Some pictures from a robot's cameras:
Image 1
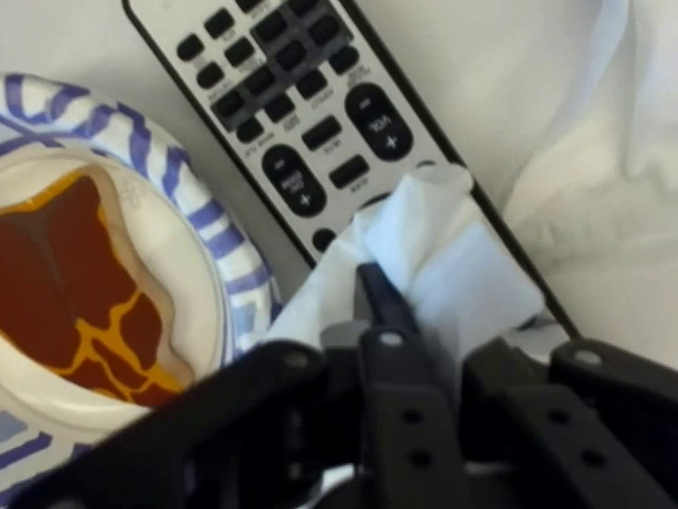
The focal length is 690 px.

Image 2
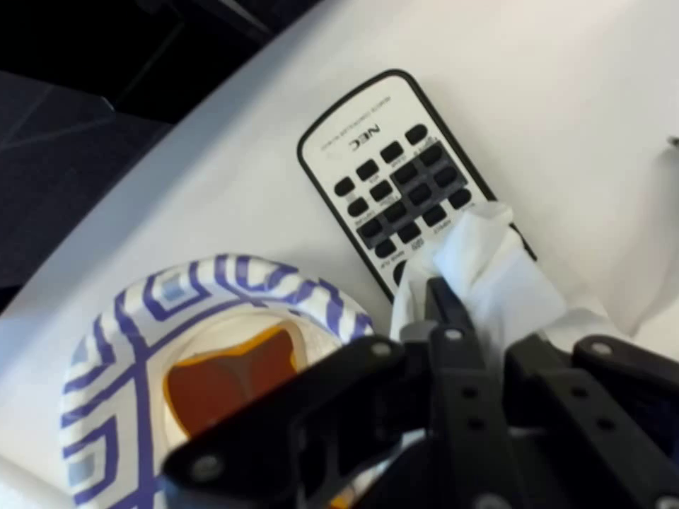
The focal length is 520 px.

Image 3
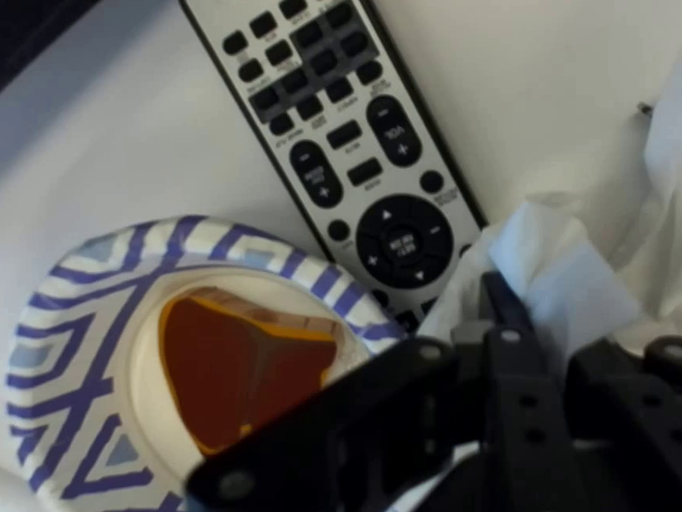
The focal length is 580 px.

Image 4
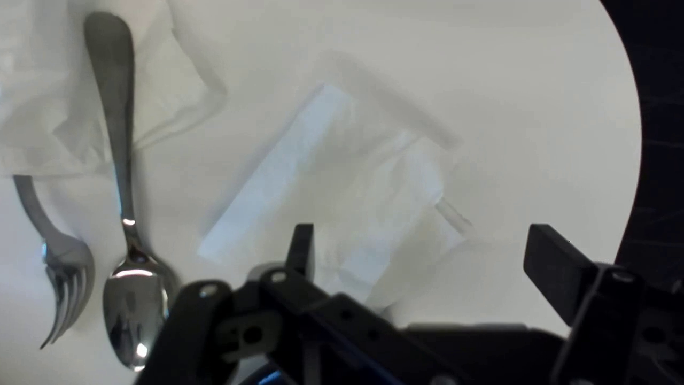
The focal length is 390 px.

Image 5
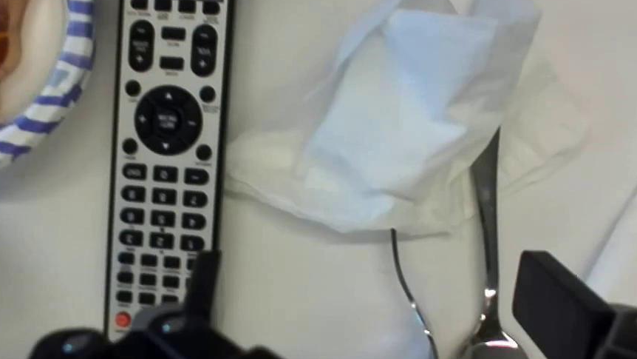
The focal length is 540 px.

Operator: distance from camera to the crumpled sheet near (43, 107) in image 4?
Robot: approx. 15.3 cm
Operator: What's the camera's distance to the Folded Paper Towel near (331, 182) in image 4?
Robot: approx. 20.5 cm
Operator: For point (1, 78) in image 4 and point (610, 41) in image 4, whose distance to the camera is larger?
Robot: point (610, 41) in image 4
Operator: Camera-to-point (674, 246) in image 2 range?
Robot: approx. 17.5 cm
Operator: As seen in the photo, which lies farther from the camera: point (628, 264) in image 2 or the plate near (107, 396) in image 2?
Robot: the plate near (107, 396) in image 2
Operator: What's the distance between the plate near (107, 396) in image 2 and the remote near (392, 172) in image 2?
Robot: approx. 14.2 cm
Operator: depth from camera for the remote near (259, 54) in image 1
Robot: approx. 17.9 cm
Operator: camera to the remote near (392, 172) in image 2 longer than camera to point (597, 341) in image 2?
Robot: yes
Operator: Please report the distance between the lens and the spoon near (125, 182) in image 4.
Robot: approx. 19.3 cm
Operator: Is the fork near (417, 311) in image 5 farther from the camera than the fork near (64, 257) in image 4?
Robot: yes
